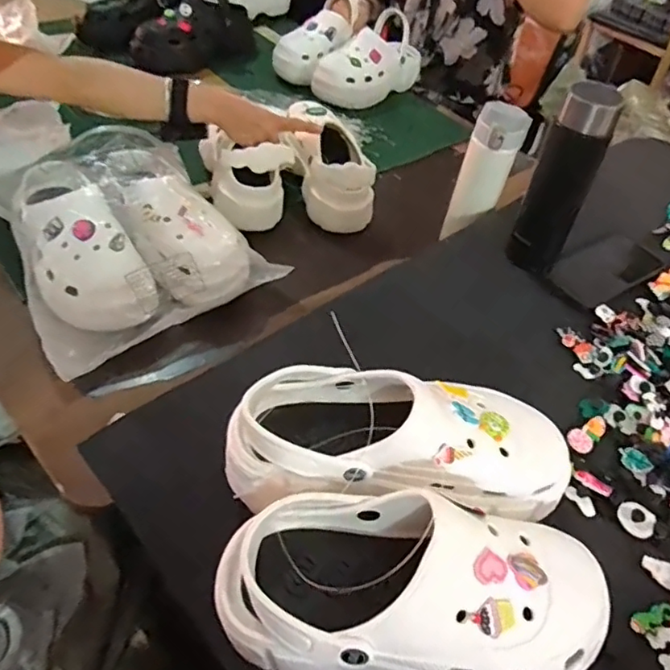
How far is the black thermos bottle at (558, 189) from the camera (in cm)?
63.3
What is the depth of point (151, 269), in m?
0.69
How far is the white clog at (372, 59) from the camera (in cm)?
118.4
